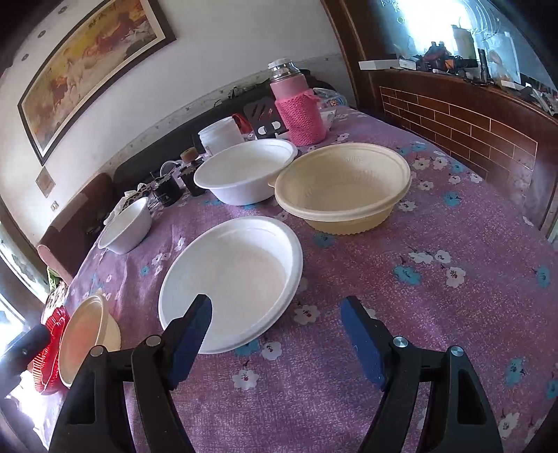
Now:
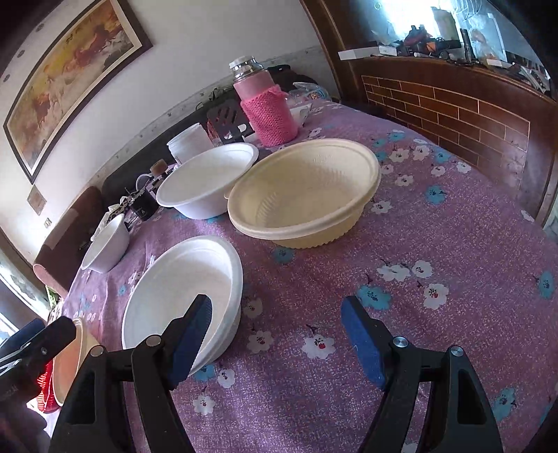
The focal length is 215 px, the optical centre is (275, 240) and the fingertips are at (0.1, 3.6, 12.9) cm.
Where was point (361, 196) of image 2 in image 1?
[395, 194]
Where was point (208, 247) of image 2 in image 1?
[259, 226]
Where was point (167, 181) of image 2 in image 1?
[204, 166]
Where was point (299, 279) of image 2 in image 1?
[340, 261]
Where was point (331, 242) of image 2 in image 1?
[368, 231]
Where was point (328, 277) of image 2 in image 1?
[368, 258]
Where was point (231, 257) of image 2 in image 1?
[287, 234]
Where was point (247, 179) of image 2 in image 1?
[290, 170]
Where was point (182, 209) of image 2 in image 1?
[219, 194]
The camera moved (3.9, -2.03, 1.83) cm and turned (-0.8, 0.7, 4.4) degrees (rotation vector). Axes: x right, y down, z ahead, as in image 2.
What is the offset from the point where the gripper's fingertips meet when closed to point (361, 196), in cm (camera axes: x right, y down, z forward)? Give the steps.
Match in image 1: (395, 194)
Lens distortion: too large to triangulate
Estimated depth ~ 13.7 cm
Right of the camera ~ 5.9 cm
Down from the camera ~ -3.1 cm
From the fingertips = (right, down, depth) - fingertips = (5.9, -3.1, 13.7) - (0.1, 3.6, 12.9) = (5.8, -6.7, 0.8) cm
Would closing now pinch that exact spot? no
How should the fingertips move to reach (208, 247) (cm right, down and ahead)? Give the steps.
Match in image 1: (259, 226)
Lens distortion: small
Corrected for the turn = (259, 226) rotated by (0.8, -0.7, -4.4) degrees = (255, 224)
Disparity in x = 255 - 208 = 47 px
Pixels from centre = 255 - 275 = -20 px
Depth = (focal length * move right - pixels from centre * move ahead) / disparity = (215 * 3.9 - (-20) * 1.83) / 47 = (838.5 - (-36.6)) / 47 = 875.1 / 47 = 18.6 cm
Right of the camera ~ -6.0 cm
Down from the camera ~ 0.7 cm
From the fingertips = (right, down, depth) - fingertips = (-6.0, 0.7, 18.6) - (0.1, 3.6, 12.9) = (-6.1, -2.9, 5.7) cm
Would closing now pinch that exact spot? no
